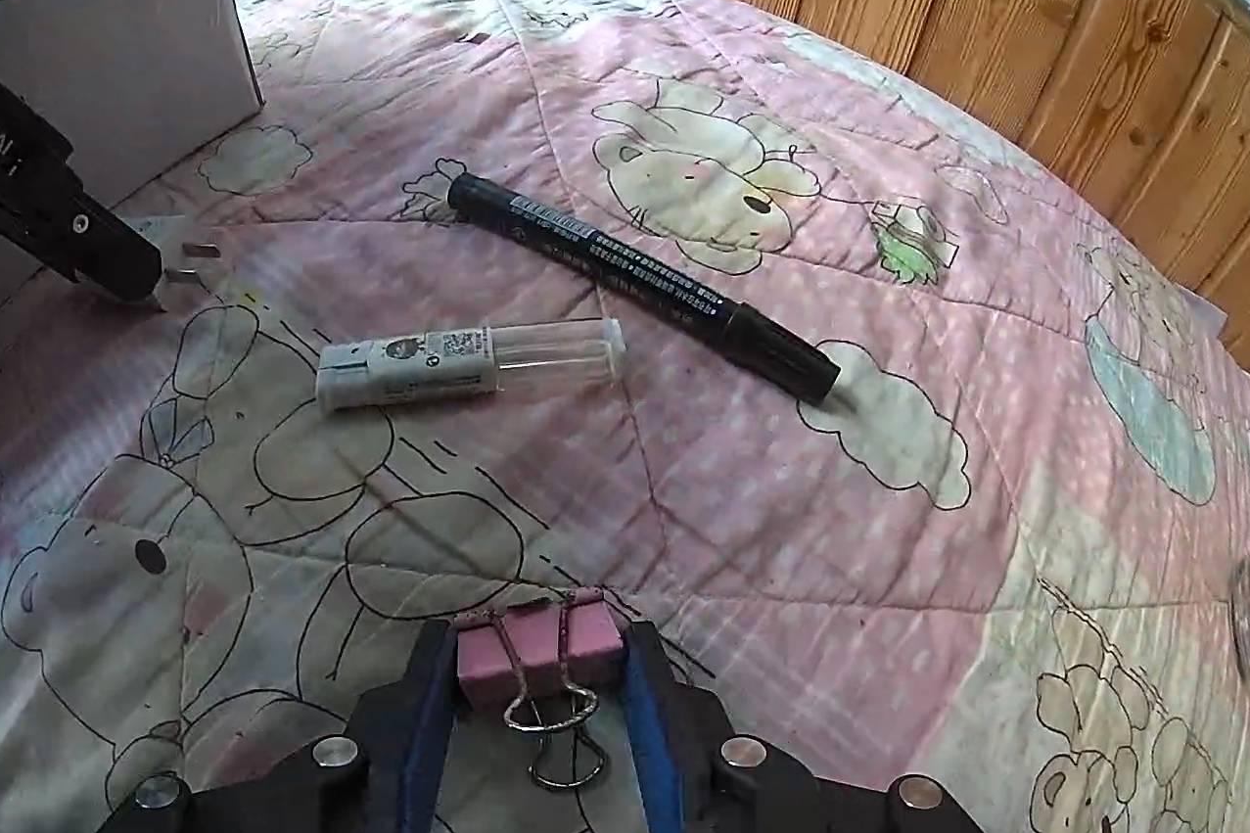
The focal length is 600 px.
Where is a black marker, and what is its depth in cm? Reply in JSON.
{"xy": [735, 329], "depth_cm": 15.3}
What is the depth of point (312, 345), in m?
0.162
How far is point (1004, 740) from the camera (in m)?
0.110
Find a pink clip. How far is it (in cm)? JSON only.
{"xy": [594, 647], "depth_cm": 11.2}
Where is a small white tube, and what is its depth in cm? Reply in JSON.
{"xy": [545, 355], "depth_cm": 15.5}
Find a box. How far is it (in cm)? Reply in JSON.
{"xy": [115, 81], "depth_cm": 15.9}
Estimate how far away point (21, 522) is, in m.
0.133
